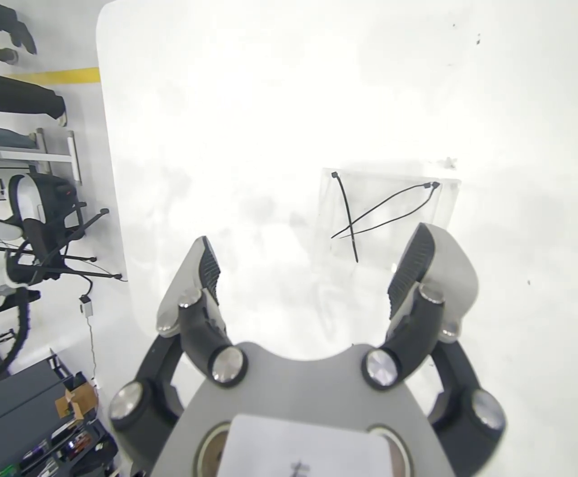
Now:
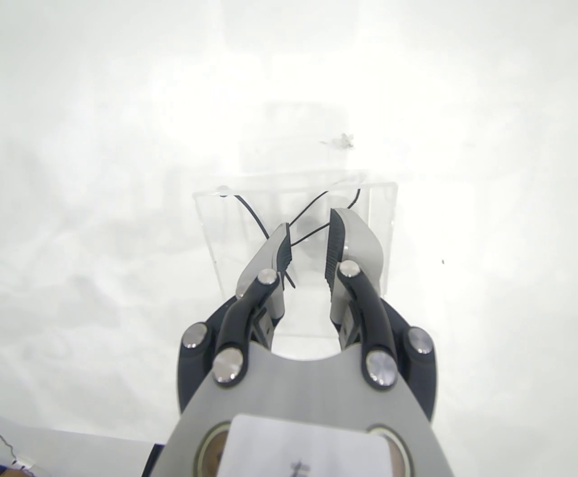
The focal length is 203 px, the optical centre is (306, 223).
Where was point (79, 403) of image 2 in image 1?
hidden
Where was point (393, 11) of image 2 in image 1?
[506, 79]
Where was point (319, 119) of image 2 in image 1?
[428, 147]
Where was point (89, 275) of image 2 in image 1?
[231, 232]
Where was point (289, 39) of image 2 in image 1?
[418, 95]
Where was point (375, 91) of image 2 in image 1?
[481, 131]
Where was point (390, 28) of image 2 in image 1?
[502, 89]
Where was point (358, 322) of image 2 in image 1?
on the gripper
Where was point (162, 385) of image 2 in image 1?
[243, 331]
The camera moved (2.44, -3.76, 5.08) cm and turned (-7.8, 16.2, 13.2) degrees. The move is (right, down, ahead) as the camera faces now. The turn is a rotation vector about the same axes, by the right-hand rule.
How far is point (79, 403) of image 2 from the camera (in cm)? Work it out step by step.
Same point in image 1: hidden, so can't triangulate
Depth ≈ 25.2 cm
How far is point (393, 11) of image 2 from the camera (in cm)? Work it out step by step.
Same point in image 1: (506, 79)
Lens distortion: small
With the camera's turn undone = (506, 79) rotated by (7.8, -16.2, -13.2) degrees = (396, 32)
Disparity in y = 32 - 11 = 21 px
Pixels from centre = 32 - 223 = -191 px
Depth = (focal length × move down - pixels from centre × move ahead) / disparity = (203 × (-3.76) - (-191) × 5.08) / 21 = (-763.28 - (-970.28)) / 21 = 207 / 21 = 9.9 cm
